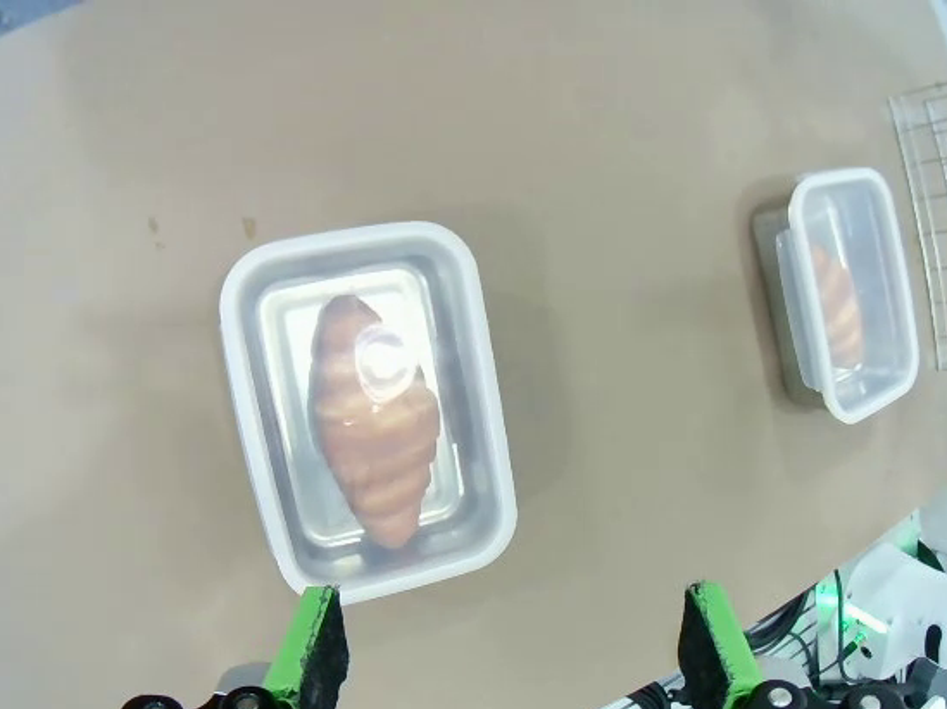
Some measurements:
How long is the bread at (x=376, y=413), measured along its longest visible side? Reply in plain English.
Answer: The length of the bread at (x=376, y=413) is about 13.4 centimeters.
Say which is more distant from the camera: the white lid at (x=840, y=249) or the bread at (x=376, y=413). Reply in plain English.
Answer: Between the white lid at (x=840, y=249) and the bread at (x=376, y=413), the object deeper in the scene is the white lid.
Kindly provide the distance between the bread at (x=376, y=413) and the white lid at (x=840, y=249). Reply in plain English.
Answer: The estimated distance from the white lid at (x=840, y=249) to the bread at (x=376, y=413) is 41.3 centimeters.
